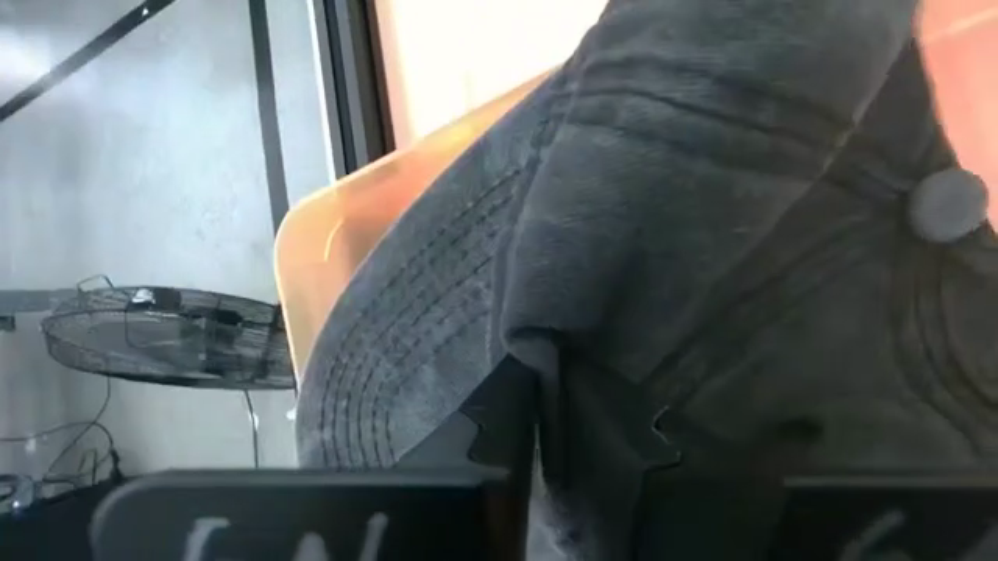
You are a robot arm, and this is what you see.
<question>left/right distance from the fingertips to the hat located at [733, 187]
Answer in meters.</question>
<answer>It comes to 0.03 meters to the right.</answer>
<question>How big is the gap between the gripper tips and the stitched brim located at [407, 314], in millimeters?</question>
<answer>roughly 36 millimeters</answer>
